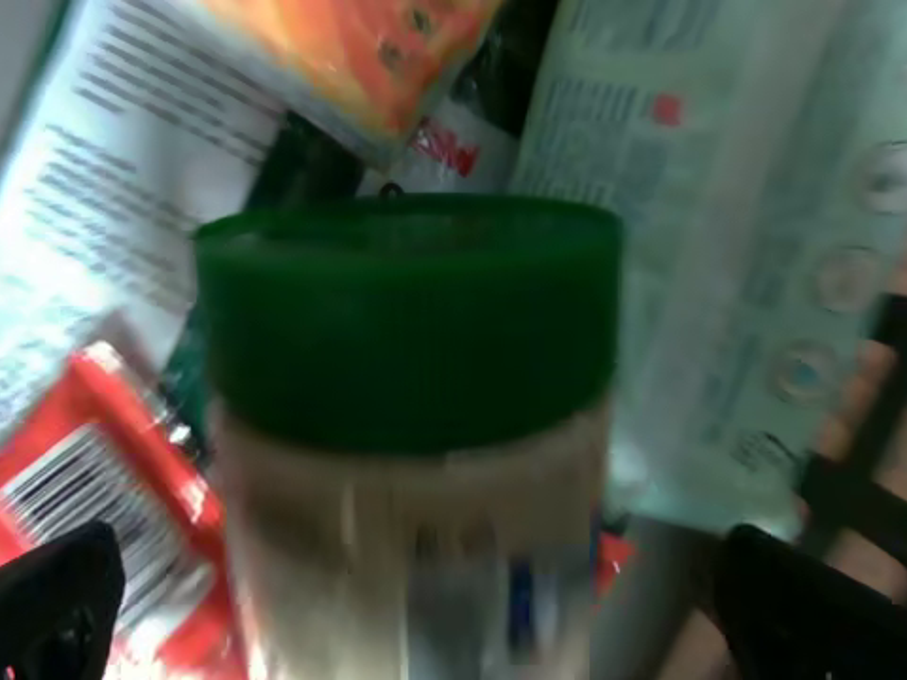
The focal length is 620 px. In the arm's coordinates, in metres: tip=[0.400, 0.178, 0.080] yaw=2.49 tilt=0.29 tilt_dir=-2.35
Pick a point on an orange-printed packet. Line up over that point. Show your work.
Orange-printed packet: pixel (369, 46)
Where the gripper would land: (406, 558)
Offset right in the image ≈ -0.006 m
Offset up in the image ≈ 0.081 m
Image right, in the arm's axes = (cos(yaw), sin(yaw)) = (cos(2.49), sin(2.49)) = (-0.795, 0.606)
Image up, in the arm's axes = (-sin(yaw), cos(yaw)) = (-0.606, -0.795)
Move = offset right · image right + offset up · image up = -0.006 · (-0.795, 0.606) + 0.081 · (-0.606, -0.795) = (-0.044, -0.068) m
New position = tip + move = (0.400, 0.178) + (-0.044, -0.068) = (0.356, 0.110) m
Distance to move = √((-0.044)² + (-0.068)²) = 0.081 m
Lined up before moving (within 0.02 m)? 0.081 ≥ 0.02, so no
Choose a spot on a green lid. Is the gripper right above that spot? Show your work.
Green lid: pixel (409, 310)
Where the gripper would land: (406, 558)
Offset right in the image ≈ 0.000 m
Offset up in the image ≈ 0.041 m
Image right, in the arm's axes = (cos(yaw), sin(yaw)) = (cos(2.49), sin(2.49)) = (-0.795, 0.606)
Image up, in the arm's axes = (-sin(yaw), cos(yaw)) = (-0.606, -0.795)
Move = offset right · image right + offset up · image up = 0.000 · (-0.795, 0.606) + 0.041 · (-0.606, -0.795) = (-0.025, -0.033) m
New position = tip + move = (0.400, 0.178) + (-0.025, -0.033) = (0.375, 0.145) m
Distance to move = √((-0.025)² + (-0.033)²) = 0.041 m
Lined up (within 0.02 m)? 0.041 ≥ 0.02, so no
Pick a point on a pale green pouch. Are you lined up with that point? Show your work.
Pale green pouch: pixel (749, 246)
Where the gripper would land: (406, 558)
Offset right in the image ≈ 0.068 m
Offset up in the image ≈ 0.048 m
Image right, in the arm's axes = (cos(yaw), sin(yaw)) = (cos(2.49), sin(2.49)) = (-0.795, 0.606)
Image up, in the arm's axes = (-sin(yaw), cos(yaw)) = (-0.606, -0.795)
Move = offset right · image right + offset up · image up = 0.068 · (-0.795, 0.606) + 0.048 · (-0.606, -0.795) = (-0.083, 0.003) m
New position = tip + move = (0.400, 0.178) + (-0.083, 0.003) = (0.317, 0.181) m
Distance to move = √((-0.083)² + 0.003²) = 0.083 m
Lined up (within 0.02 m)? 0.083 ≥ 0.02, so no
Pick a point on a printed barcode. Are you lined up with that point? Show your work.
Printed barcode: pixel (68, 501)
Where the gripper would land: (406, 558)
Offset right in the image ≈ -0.065 m
Offset up in the image ≈ -0.003 m
Image right, in the arm's axes = (cos(yaw), sin(yaw)) = (cos(2.49), sin(2.49)) = (-0.795, 0.606)
Image up, in the arm's axes = (-sin(yaw), cos(yaw)) = (-0.606, -0.795)
Move = offset right · image right + offset up · image up = -0.065 · (-0.795, 0.606) + (-0.003) · (-0.606, -0.795) = (0.053, -0.037) m
New position = tip + move = (0.400, 0.178) + (0.053, -0.037) = (0.453, 0.141) m
Distance to move = √(0.053² + (-0.037)²) = 0.065 m
Lined up (within 0.02 m)? 0.065 ≥ 0.02, so no
